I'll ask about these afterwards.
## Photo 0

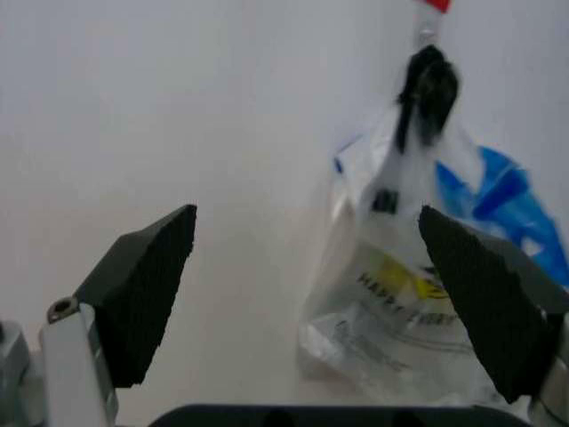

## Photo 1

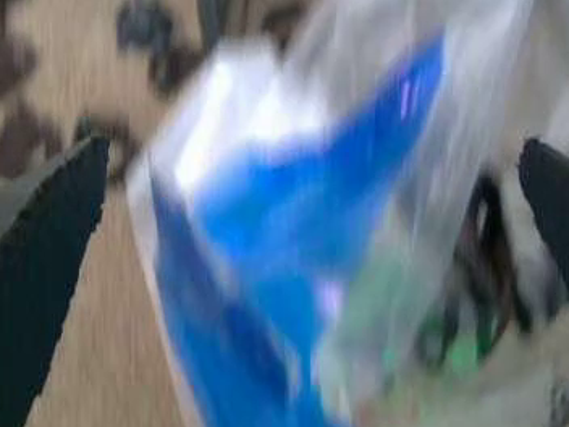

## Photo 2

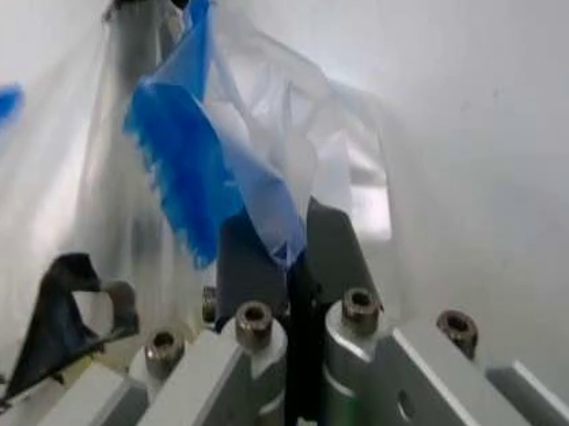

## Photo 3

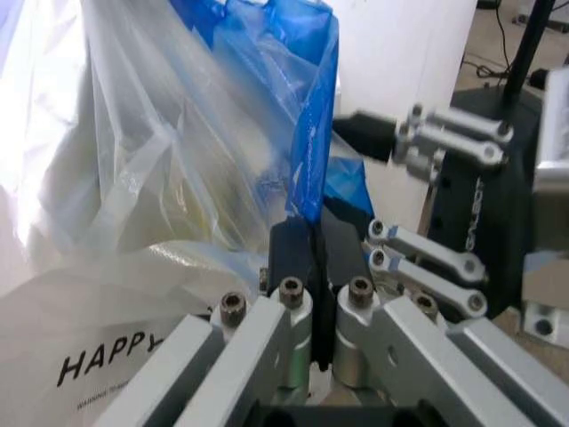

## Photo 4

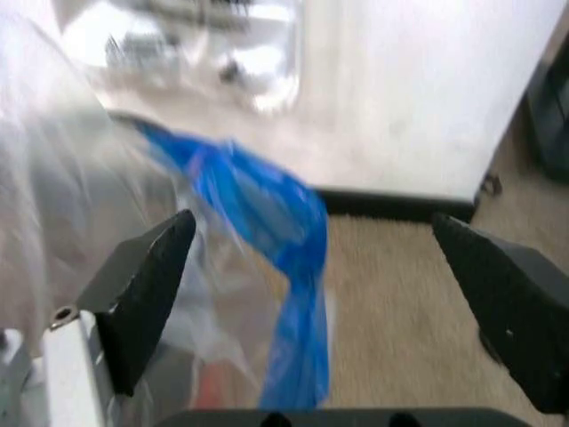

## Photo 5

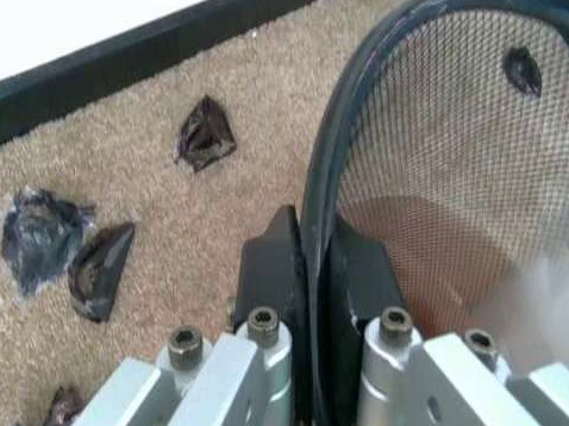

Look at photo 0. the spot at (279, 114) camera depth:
46.1cm
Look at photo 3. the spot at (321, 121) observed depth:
12.8cm
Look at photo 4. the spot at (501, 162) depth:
68.8cm
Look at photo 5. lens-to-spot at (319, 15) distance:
48.4cm
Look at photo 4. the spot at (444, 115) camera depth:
45.5cm
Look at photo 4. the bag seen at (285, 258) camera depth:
17.9cm
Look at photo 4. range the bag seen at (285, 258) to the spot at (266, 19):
25.5cm
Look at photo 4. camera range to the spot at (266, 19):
34.3cm
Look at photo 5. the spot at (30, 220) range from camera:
31.4cm
